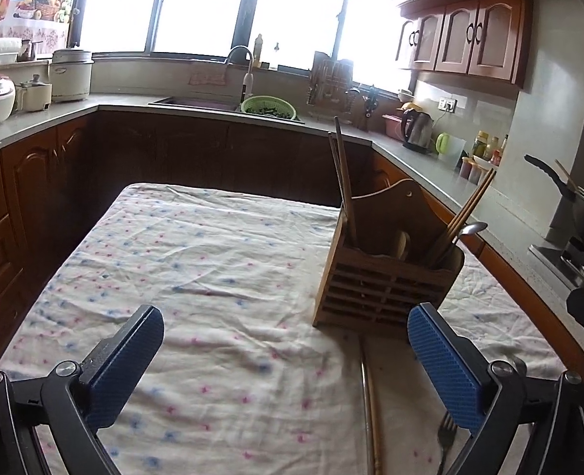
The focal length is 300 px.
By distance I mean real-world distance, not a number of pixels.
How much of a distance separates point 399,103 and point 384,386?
203.6cm

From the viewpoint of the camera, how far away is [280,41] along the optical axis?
1.753 m

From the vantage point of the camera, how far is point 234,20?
1.652 m

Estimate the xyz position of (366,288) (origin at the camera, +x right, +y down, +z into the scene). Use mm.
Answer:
(82, 57, 322)

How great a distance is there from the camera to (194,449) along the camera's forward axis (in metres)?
0.193

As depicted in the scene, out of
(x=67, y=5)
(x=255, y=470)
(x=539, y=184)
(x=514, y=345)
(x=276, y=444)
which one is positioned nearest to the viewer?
(x=255, y=470)

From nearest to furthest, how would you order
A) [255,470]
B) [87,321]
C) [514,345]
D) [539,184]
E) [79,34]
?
[255,470] → [87,321] → [514,345] → [539,184] → [79,34]

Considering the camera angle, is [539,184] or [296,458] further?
[539,184]

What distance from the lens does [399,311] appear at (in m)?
0.332

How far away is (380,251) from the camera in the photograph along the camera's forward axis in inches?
13.87

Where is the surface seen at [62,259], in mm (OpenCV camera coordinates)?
(-1071, 120, 1110)

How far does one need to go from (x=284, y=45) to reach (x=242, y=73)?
0.407 m

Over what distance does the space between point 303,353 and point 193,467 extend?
171mm

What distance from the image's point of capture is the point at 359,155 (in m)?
1.438

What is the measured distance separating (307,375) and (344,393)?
44 millimetres

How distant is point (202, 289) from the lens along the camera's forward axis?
0.365 metres

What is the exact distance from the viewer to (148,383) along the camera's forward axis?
234mm

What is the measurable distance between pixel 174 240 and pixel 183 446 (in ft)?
1.045

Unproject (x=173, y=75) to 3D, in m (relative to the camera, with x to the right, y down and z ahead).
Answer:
(-0.760, -1.039, 1.625)

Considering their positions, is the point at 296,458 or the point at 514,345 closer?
the point at 296,458

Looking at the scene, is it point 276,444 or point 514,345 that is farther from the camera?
point 514,345

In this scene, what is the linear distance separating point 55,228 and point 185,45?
1516mm

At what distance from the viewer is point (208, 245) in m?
0.452
